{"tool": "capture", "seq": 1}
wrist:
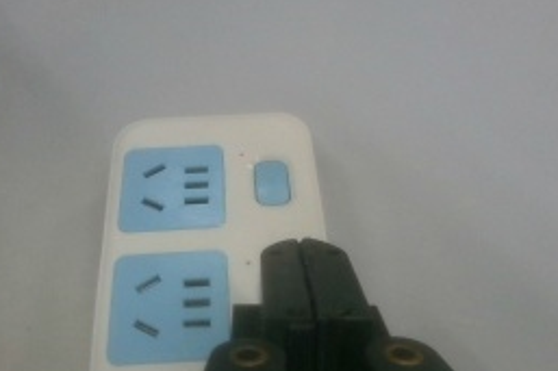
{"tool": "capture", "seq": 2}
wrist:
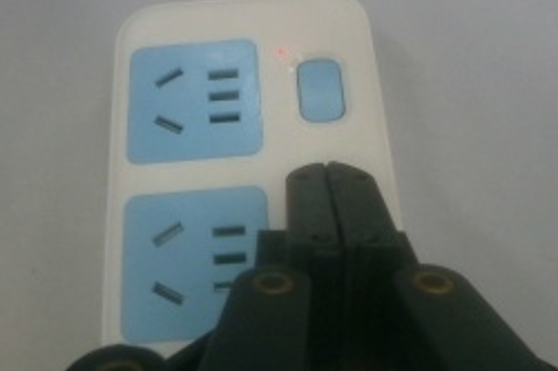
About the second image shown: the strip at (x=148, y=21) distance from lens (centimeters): 13.5
